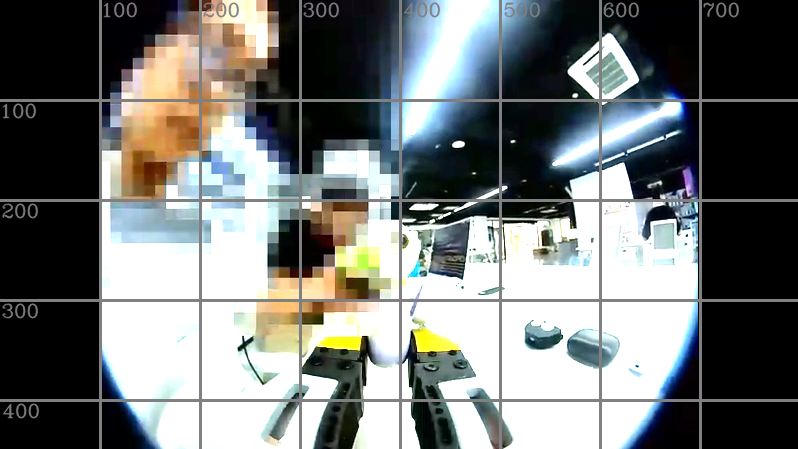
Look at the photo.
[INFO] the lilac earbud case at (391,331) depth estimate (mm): 86
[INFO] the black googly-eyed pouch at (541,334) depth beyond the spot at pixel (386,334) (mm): 108
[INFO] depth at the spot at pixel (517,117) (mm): 1988
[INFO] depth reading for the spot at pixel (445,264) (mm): 797
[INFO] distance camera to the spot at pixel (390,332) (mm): 86
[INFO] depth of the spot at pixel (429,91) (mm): 1746
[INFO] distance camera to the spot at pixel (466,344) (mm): 269
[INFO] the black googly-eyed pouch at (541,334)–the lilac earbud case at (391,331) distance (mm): 256
